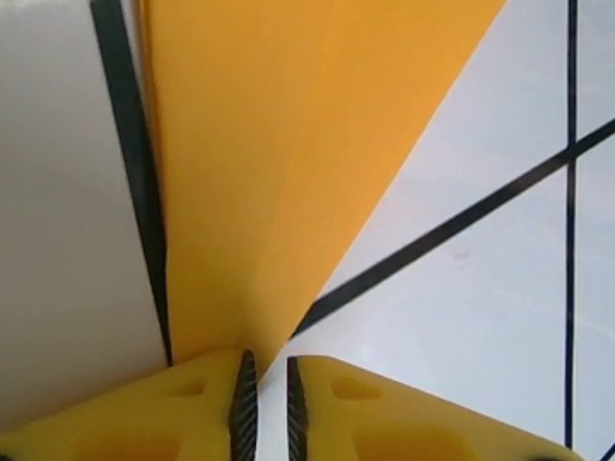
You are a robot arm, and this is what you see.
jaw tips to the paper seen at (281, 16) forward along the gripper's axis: 1.8 centimeters
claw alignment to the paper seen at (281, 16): right: 0.1 centimeters, up: 4.7 centimeters
